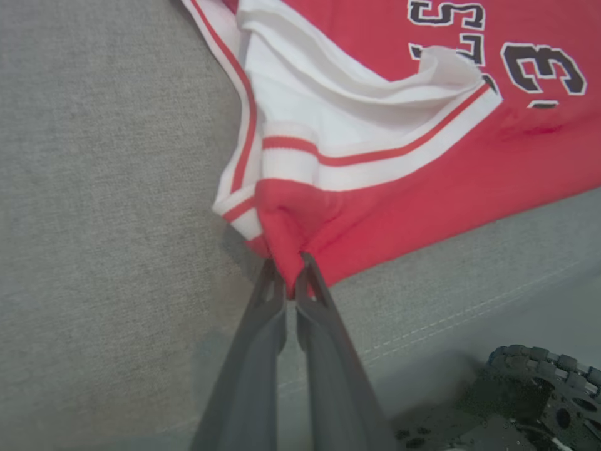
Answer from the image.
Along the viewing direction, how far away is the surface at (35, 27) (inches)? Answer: 5.2
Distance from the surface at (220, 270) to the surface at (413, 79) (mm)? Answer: 134
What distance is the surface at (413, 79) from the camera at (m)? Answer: 0.159
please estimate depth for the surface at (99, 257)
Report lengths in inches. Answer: 4.7
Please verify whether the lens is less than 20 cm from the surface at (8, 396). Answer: yes
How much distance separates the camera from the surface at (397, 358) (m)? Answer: 0.149
